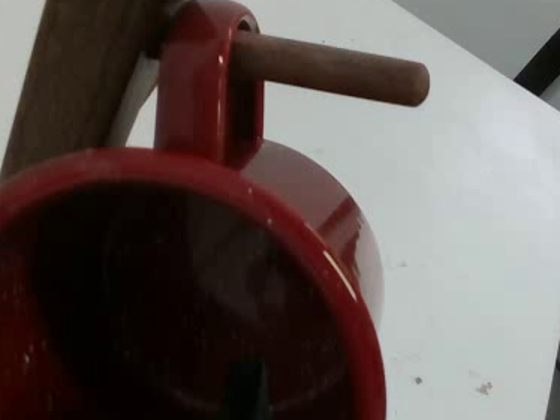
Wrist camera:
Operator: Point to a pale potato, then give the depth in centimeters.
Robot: Not in this picture
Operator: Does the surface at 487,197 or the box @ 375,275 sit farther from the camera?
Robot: No box in this image
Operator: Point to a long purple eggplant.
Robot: No long purple eggplant visible
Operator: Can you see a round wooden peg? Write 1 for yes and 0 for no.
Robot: 1
